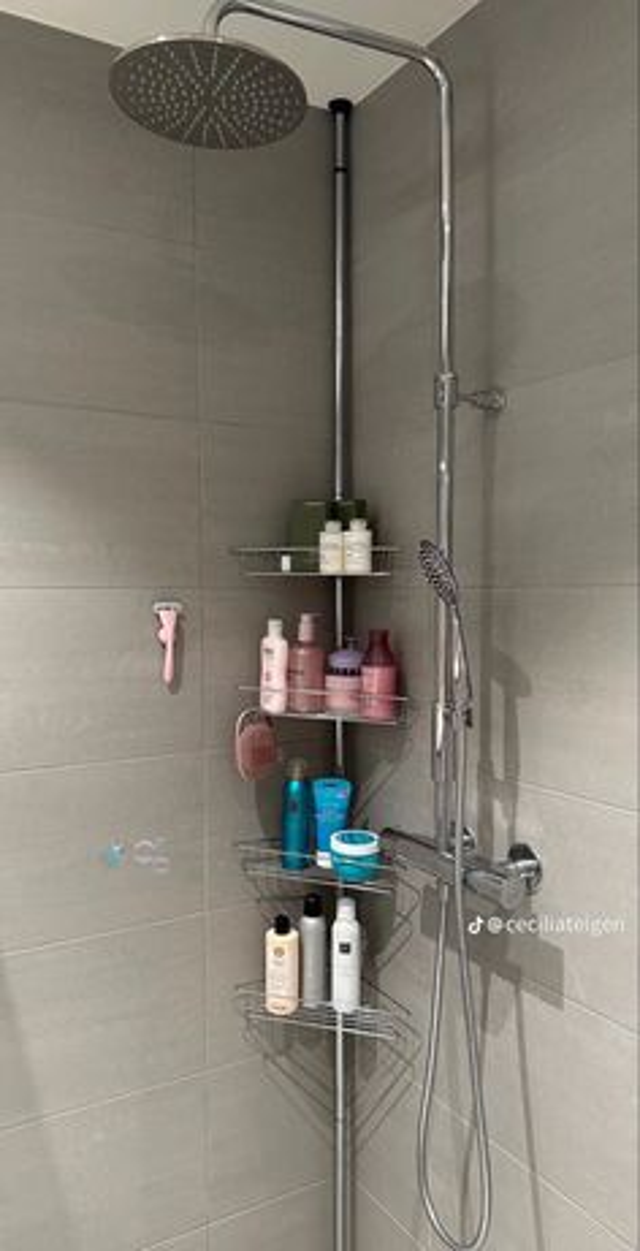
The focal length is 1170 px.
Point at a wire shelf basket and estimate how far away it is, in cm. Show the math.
Location: (305, 563)
Opposite edges: (231, 554), (394, 565)
Size in pixels = sqrt((394 - 231)^2 + (565 - 554)^2) = 163 px
Real size ≈ 27.6 cm
Depth = focal length * real size / size in pixels = 1170 * 27.6 / 163 = 198.1 cm
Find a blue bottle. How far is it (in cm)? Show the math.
Location: (296, 818)
Opposite edges: (296, 761), (296, 869)
Size in pixels = 869 - 761 = 108 px
Real size ≈ 18.2 cm
Depth = focal length * real size / size in pixels = 1170 * 18.2 / 108 = 197.2 cm
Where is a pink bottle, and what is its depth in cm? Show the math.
Location: (381, 679)
Opposite edges: (378, 630), (381, 720)
Size in pixels = sqrt((381 - 378)^2 + (720 - 630)^2) = 90 px
Real size ≈ 14.4 cm
Depth = focal length * real size / size in pixels = 1170 * 14.4 / 90 = 187.2 cm
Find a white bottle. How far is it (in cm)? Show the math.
Location: (345, 959)
Opposite edges: (345, 896), (345, 1010)
Size in pixels = 1010 - 896 = 114 px
Real size ≈ 18.6 cm
Depth = focal length * real size / size in pixels = 1170 * 18.6 / 114 = 190.9 cm
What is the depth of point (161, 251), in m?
1.902
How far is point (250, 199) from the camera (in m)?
1.978
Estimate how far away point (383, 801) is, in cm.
200.6
